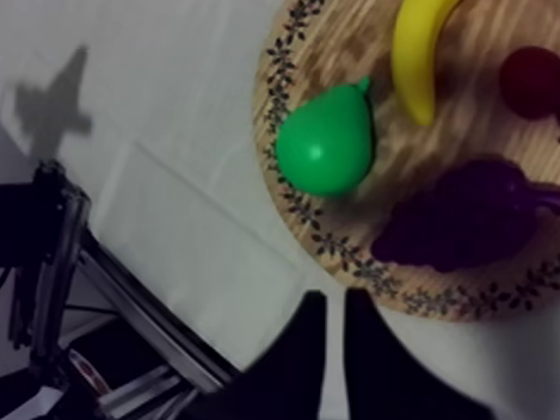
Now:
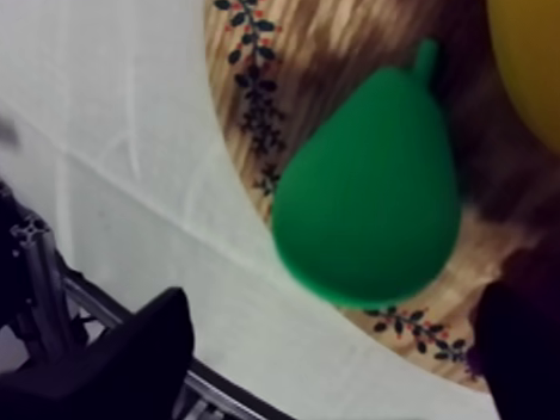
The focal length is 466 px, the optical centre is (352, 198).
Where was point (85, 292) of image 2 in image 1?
[96, 264]
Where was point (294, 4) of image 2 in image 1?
[307, 56]
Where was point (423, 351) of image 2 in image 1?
[345, 269]
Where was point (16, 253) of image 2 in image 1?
[59, 207]
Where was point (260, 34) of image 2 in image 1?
[287, 69]
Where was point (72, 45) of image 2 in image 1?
[165, 68]
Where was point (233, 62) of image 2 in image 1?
[269, 82]
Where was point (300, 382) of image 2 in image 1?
[254, 324]
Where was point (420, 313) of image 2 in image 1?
[347, 238]
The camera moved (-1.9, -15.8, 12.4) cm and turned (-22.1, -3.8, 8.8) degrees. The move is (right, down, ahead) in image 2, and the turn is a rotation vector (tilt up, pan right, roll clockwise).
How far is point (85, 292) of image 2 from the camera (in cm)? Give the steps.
In image 1: (96, 264)
Lens distortion: too large to triangulate
Estimated depth ≈ 36.5 cm
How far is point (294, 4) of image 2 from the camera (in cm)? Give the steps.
In image 1: (307, 56)
Lens distortion: too large to triangulate
Estimated depth ≈ 16.6 cm
